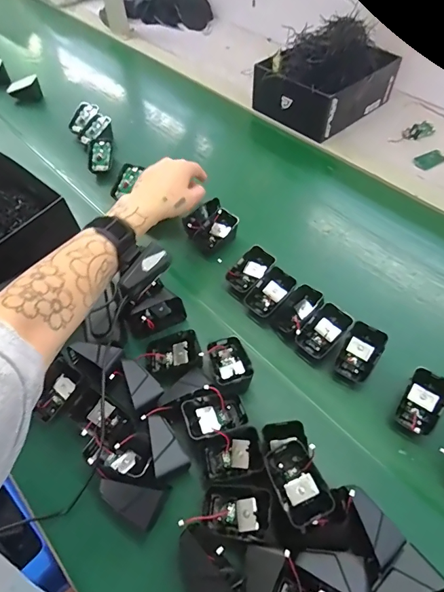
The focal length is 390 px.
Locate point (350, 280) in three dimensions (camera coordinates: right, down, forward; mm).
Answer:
(187, -22, 567)

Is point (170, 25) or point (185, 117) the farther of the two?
point (185, 117)

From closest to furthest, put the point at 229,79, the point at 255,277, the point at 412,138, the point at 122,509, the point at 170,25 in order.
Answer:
the point at 122,509 → the point at 255,277 → the point at 412,138 → the point at 229,79 → the point at 170,25

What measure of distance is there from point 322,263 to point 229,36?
838 millimetres

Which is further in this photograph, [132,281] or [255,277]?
[255,277]

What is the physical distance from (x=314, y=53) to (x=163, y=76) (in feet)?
2.208

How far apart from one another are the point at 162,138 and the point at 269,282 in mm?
1068

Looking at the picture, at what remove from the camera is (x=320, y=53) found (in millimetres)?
696

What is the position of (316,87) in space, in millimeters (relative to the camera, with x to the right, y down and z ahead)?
(174, -383, 716)

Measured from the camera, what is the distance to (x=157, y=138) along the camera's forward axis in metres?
1.405

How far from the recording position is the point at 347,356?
0.483 m

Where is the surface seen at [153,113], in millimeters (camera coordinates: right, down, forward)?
(-232, -620, 1331)

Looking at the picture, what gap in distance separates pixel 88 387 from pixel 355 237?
45.1 cm

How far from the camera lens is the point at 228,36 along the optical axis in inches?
42.33

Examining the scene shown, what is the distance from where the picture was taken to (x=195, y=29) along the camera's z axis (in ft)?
3.665

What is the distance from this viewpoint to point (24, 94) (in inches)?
34.77

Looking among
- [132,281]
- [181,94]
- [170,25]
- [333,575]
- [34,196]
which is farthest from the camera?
[181,94]

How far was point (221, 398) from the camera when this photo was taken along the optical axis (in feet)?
1.407

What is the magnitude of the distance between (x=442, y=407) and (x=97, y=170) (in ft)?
2.131

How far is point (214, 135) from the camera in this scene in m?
1.418

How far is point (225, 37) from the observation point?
1.074 meters

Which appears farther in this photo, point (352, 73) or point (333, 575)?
point (352, 73)

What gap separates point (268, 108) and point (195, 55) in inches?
15.07
